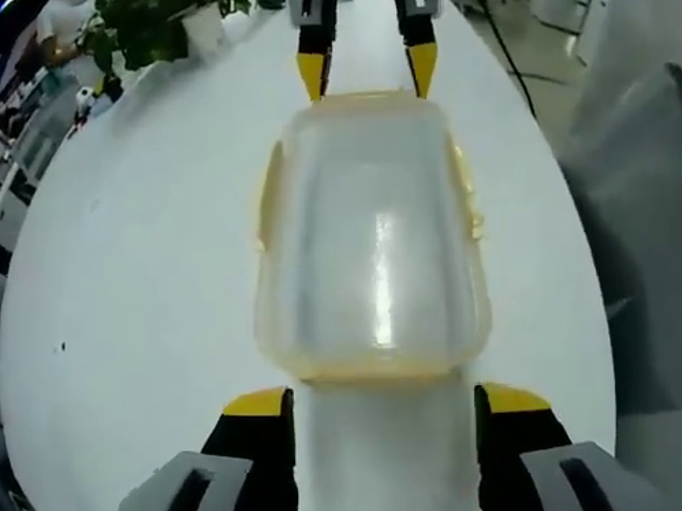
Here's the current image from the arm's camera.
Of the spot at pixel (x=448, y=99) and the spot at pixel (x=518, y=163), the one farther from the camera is the spot at pixel (x=448, y=99).
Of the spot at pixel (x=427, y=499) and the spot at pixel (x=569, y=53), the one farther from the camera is the spot at pixel (x=569, y=53).
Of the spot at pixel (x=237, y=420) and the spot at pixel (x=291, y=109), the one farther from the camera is the spot at pixel (x=291, y=109).
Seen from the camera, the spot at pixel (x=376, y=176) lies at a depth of 24 centimetres.
